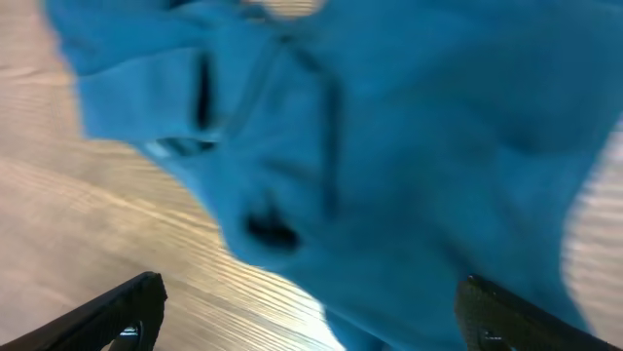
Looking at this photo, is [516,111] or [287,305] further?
[287,305]

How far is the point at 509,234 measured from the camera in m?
0.182

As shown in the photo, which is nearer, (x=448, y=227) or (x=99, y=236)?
(x=448, y=227)

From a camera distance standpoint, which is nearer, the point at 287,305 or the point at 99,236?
the point at 287,305

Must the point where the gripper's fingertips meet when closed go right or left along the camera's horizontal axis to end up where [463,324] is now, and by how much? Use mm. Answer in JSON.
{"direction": "right", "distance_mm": 45}

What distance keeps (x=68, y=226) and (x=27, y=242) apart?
0.344 ft

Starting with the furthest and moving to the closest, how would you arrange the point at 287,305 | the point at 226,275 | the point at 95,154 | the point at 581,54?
the point at 95,154
the point at 226,275
the point at 287,305
the point at 581,54

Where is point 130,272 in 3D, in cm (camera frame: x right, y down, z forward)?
(-19.8, 10.9, 34.9)

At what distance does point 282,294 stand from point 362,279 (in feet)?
0.315

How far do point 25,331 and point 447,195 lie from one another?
0.616m

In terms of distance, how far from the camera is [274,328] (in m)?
0.279

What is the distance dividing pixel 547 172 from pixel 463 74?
73 mm

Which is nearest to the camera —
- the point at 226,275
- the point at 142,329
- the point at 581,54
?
the point at 142,329

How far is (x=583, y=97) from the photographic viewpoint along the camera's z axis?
0.170 metres

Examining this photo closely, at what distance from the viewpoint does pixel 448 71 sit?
18.5 cm

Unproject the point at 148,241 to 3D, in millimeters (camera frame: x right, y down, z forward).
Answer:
(-168, 70, 330)

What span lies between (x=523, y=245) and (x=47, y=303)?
56.2cm

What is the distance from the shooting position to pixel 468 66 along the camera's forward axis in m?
0.184

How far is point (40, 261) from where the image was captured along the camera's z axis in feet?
1.389

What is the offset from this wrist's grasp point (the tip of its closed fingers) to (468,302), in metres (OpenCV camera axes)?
(0.045, 0.001, -0.007)

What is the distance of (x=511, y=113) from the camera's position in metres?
0.181

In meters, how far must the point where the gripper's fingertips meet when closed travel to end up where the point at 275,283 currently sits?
0.189

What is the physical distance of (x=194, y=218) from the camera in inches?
11.81

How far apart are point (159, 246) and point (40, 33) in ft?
0.923

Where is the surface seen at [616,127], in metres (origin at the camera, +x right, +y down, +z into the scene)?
(0.166, -0.025, 0.169)

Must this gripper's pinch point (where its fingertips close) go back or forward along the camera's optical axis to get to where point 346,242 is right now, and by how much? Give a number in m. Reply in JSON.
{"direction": "forward", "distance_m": 0.108}

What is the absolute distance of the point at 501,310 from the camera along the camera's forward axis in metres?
0.073
